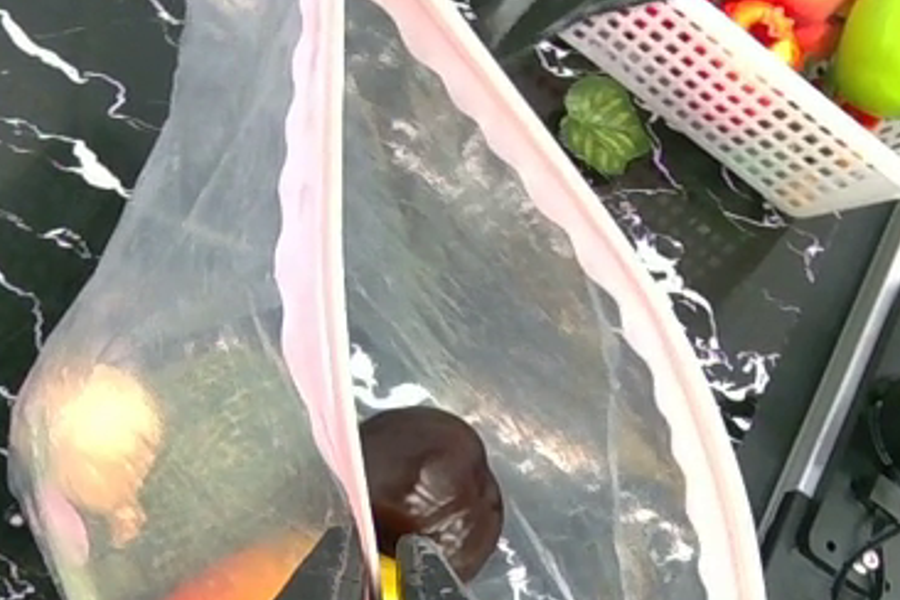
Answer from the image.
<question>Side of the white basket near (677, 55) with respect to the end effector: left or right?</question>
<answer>right</answer>
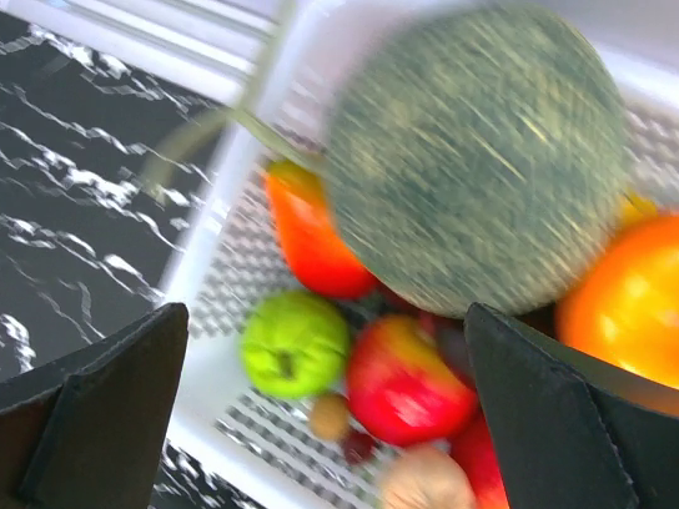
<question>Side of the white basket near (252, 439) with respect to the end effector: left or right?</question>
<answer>left</answer>
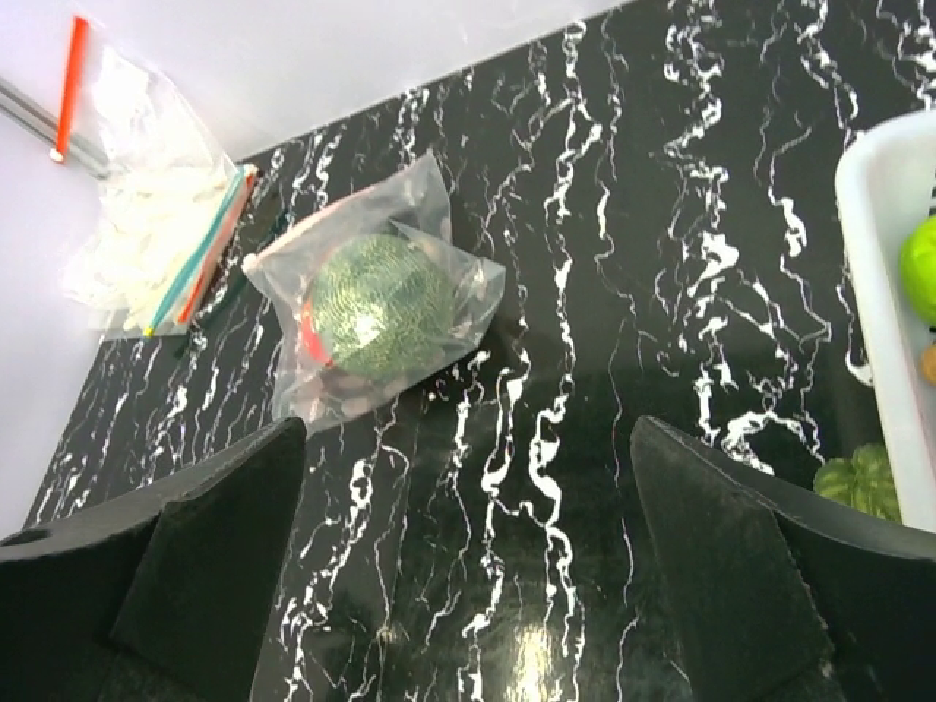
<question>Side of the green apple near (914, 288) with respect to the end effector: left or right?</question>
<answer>right</answer>
